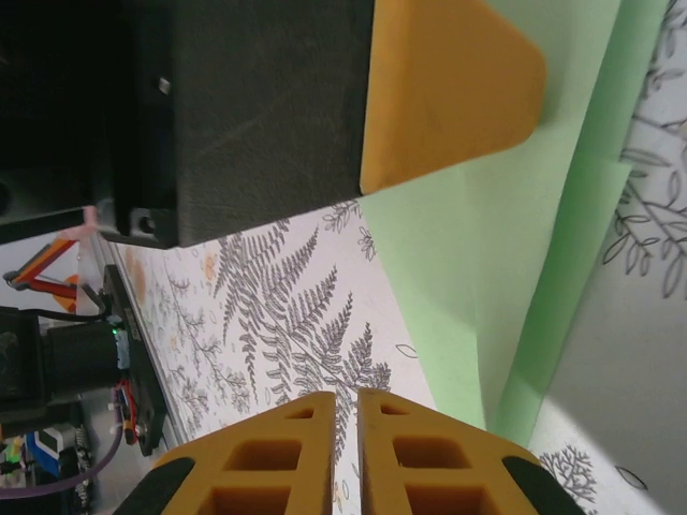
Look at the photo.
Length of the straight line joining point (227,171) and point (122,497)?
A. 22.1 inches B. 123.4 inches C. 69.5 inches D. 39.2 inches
A.
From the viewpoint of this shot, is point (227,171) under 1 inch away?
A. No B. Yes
A.
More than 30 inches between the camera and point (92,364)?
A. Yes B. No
B.
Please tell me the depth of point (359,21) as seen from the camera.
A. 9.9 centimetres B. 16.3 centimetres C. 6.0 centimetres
C.
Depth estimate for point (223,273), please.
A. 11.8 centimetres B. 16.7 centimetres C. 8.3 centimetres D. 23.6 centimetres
D.
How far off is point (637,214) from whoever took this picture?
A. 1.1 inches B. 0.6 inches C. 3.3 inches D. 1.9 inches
C.
